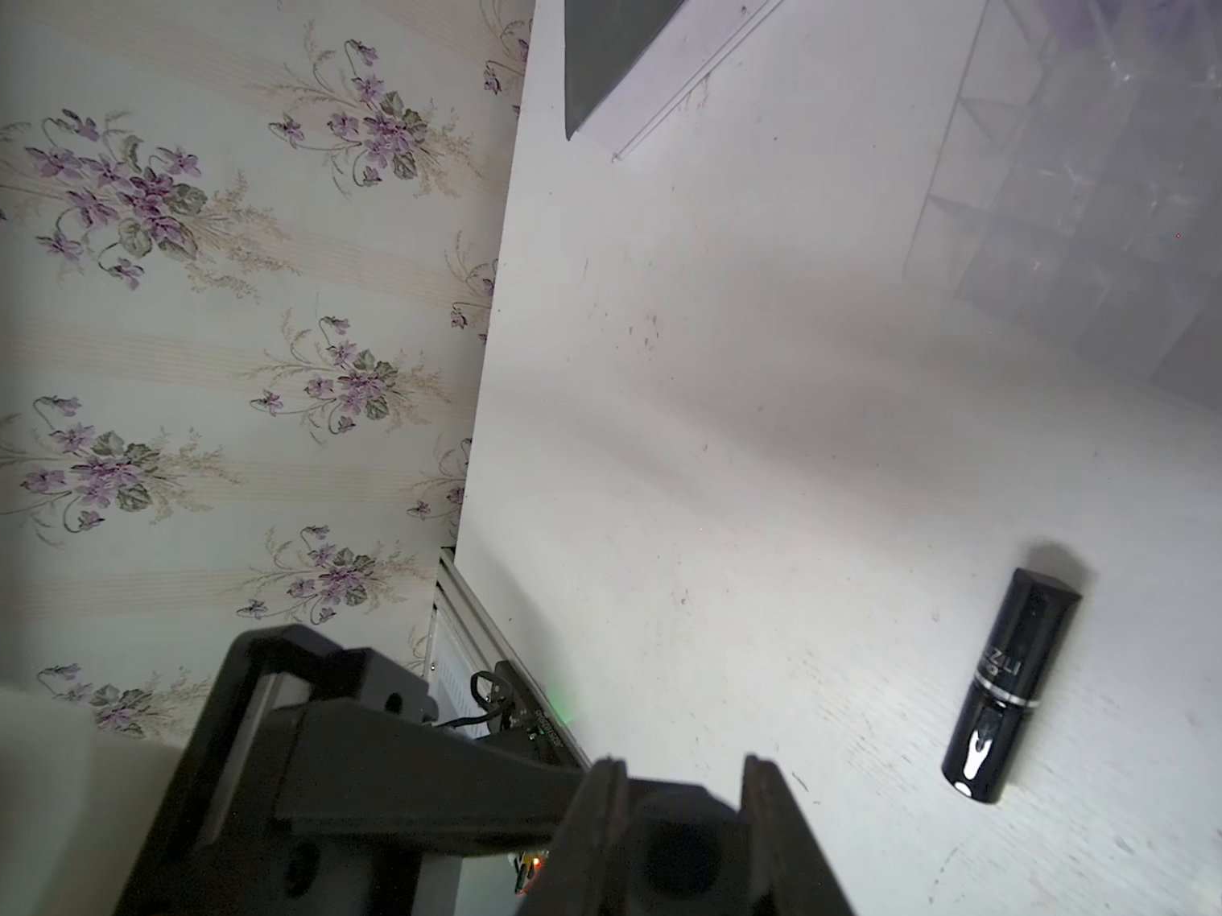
the black lipstick near (1037,601) overall length = 8 cm.
